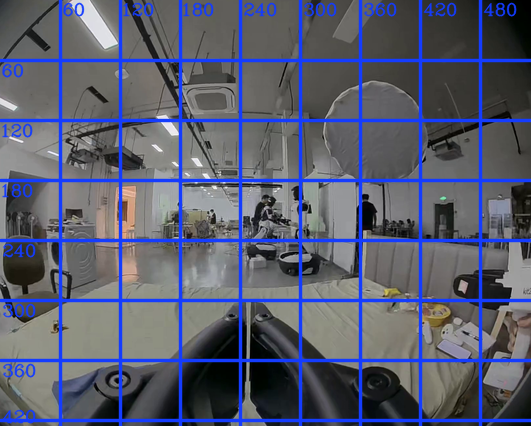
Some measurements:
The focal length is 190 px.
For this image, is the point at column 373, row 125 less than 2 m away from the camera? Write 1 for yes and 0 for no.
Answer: 1
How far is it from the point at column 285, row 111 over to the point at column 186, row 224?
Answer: 5.40 m
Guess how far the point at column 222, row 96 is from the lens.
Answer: 3.04 m
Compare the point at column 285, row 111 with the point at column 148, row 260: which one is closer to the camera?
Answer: the point at column 148, row 260
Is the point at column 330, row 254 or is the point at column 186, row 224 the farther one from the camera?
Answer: the point at column 186, row 224
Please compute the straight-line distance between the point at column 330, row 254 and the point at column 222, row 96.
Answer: 3.88 m
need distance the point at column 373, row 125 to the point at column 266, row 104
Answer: 5.92 m
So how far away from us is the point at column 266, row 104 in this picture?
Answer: 6.03 m
